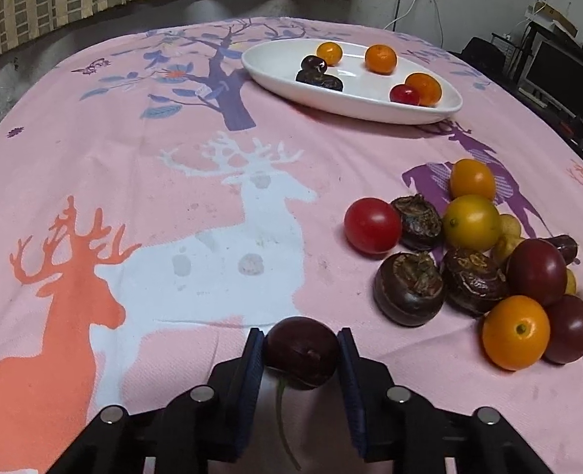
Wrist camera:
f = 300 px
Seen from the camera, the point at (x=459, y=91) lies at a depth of 39 cm.
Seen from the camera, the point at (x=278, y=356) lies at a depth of 10 cm.
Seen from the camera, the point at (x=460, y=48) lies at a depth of 110 cm.
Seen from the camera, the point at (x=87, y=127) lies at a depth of 23 cm.
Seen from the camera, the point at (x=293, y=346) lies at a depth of 10 cm.
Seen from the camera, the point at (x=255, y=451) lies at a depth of 9 cm.
